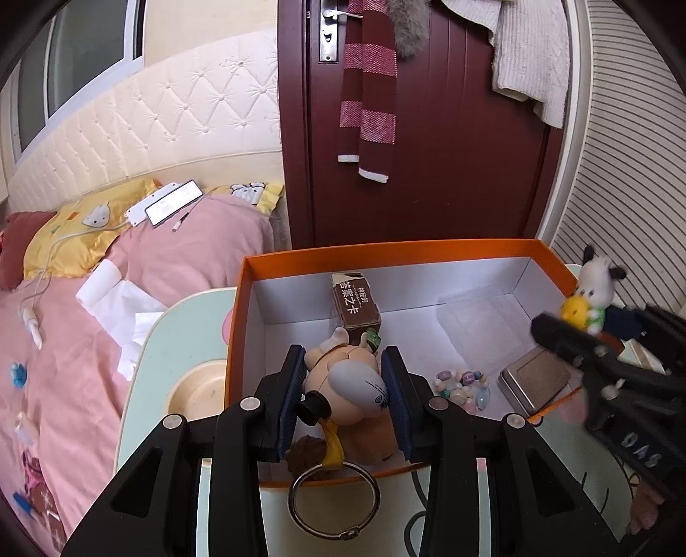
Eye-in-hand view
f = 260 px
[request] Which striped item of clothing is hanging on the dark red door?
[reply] Scarf
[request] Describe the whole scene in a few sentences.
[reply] A black gripper holds a small toy with a metal ring over an open box with an orange rim, which contains a few small items. The box sits on a pale green table in a bedroom. Behind it are a bed with pink bedding and yellow pillows, and a dark red door with knitwear hanging on it.
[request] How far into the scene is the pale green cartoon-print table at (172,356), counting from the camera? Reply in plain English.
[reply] I'd estimate 0.172 m.
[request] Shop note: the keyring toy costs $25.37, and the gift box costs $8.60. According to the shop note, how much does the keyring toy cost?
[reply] The keyring toy costs $25.37.
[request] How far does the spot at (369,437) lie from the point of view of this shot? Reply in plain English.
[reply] Depth: 0.116 m.
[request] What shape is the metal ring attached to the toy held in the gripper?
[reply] Circular
